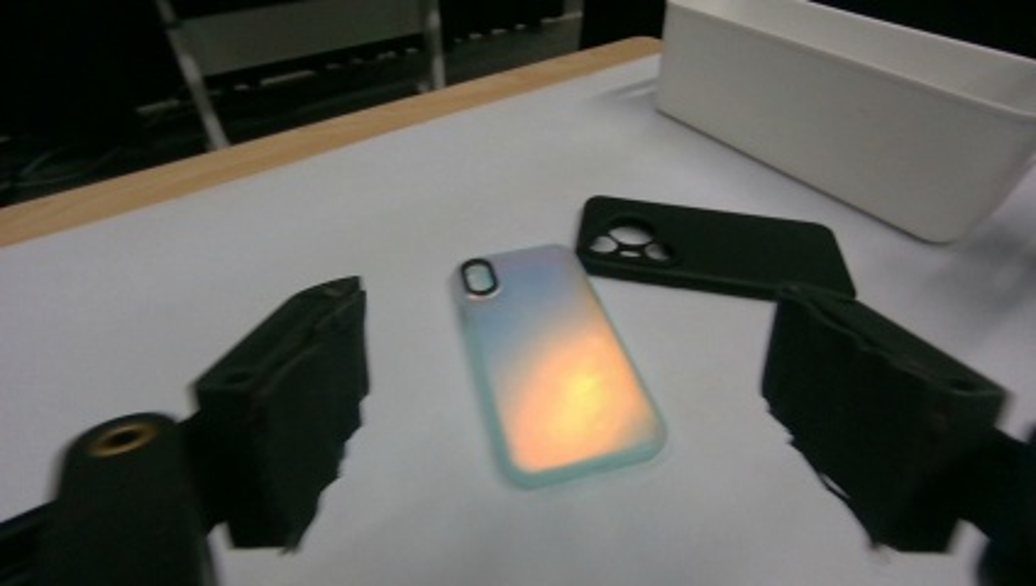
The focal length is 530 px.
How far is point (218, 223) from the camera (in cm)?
35.6
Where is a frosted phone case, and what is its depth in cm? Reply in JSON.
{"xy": [572, 421], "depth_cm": 24.8}
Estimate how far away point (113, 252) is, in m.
0.331
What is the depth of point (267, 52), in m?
1.552
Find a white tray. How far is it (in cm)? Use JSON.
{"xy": [883, 108], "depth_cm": 33.4}
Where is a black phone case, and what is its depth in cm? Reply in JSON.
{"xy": [729, 252], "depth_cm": 32.7}
